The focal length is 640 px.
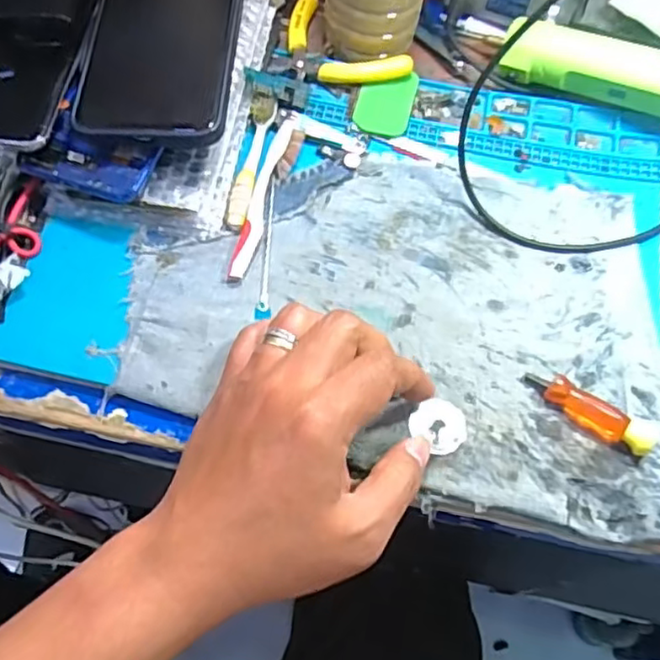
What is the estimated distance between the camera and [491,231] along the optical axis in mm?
376

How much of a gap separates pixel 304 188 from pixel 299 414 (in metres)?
0.170

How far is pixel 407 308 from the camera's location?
350 millimetres

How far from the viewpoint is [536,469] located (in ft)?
1.017

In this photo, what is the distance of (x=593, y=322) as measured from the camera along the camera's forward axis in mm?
350

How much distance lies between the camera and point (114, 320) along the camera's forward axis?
0.335 metres

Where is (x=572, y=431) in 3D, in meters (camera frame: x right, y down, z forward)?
(0.122, 0.051, 0.322)

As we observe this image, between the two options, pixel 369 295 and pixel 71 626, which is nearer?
pixel 71 626

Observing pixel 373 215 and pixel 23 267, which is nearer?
pixel 23 267

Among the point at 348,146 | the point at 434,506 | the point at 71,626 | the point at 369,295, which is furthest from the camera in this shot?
the point at 348,146

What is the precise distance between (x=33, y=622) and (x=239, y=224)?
218 millimetres

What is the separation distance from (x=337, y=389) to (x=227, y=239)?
137mm

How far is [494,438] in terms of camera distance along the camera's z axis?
0.318 m

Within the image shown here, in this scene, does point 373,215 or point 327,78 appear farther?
point 327,78

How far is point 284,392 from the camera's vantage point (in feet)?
0.877

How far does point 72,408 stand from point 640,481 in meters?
0.282

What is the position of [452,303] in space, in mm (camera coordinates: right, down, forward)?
(68, -15, 353)

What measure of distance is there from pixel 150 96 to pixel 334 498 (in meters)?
0.332

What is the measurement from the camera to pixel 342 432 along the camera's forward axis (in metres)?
0.260

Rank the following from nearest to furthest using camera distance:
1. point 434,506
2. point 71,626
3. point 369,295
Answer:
point 71,626, point 434,506, point 369,295

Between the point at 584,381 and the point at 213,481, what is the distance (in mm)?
198

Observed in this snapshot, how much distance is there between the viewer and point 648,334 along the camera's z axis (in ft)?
1.134

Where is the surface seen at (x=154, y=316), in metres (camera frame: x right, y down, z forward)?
(-0.092, -0.007, 0.336)
